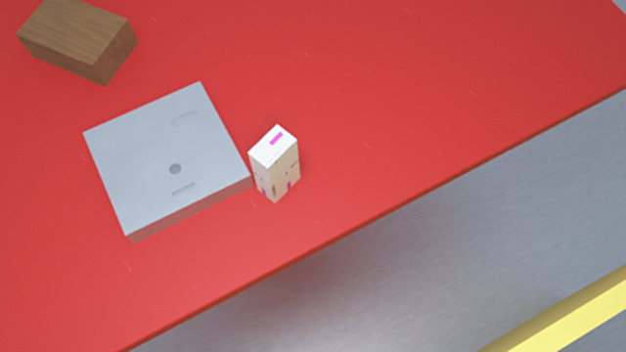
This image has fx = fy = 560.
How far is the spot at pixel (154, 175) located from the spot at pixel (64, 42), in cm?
31
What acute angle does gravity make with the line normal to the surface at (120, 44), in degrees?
90
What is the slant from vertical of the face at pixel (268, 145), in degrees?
90
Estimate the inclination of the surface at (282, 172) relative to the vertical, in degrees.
0
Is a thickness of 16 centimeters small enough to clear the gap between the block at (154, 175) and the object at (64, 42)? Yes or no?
No.
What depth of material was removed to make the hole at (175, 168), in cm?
2
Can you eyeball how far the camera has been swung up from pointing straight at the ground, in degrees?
25
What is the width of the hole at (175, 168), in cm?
2
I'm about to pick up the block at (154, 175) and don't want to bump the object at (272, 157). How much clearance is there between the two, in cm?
1
